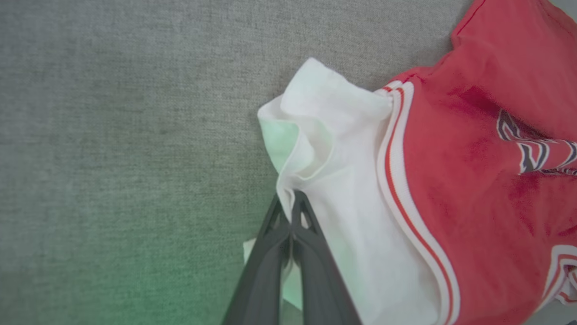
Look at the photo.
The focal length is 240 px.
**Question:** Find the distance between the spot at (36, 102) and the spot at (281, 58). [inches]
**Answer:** That's roughly 5 inches.

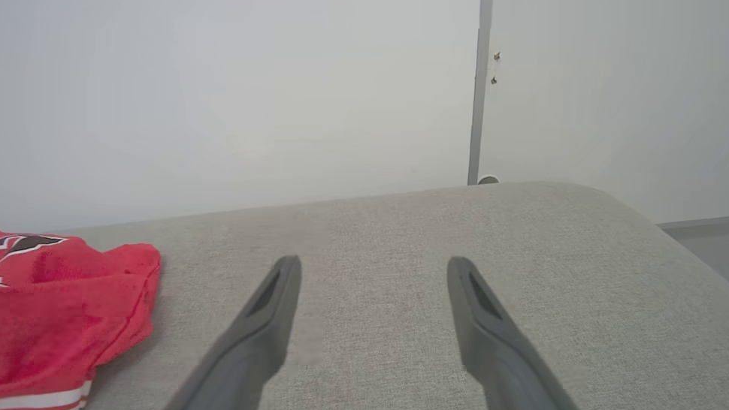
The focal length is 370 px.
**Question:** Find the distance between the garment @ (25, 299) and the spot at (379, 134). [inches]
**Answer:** That's roughly 19 inches.

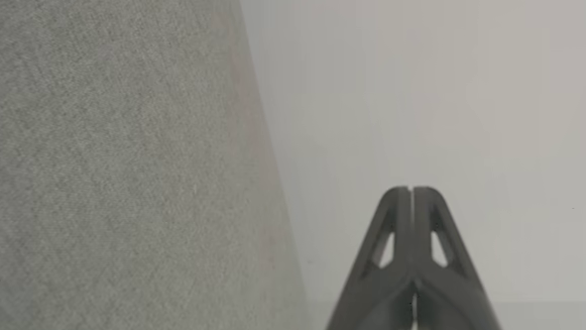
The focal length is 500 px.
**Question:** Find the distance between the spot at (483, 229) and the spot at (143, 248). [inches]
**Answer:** That's roughly 23 inches.

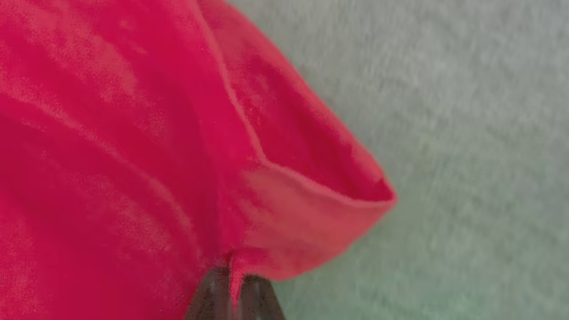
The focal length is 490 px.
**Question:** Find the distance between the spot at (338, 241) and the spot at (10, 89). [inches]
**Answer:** That's roughly 3 inches.

